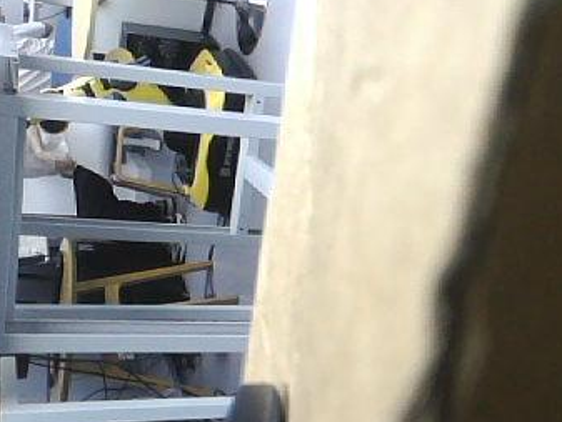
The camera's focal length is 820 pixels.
distance from camera to the point at (140, 45) (meters)?
3.97
What is the depth value of the point at (150, 366) (meters)?
3.79
I'd like the distance from the camera to the point at (189, 326). Measure in meters.
2.48
Depth of the point at (60, 341) from the viewer (meters)?
2.25
How much is the distance from the point at (189, 326) to the point at (44, 251) (meters)?
2.04
Let me know the depth of the point at (137, 5). Measure in meters.
3.94
How far away from the viewer does the point at (155, 44) sit (meters)?
3.98
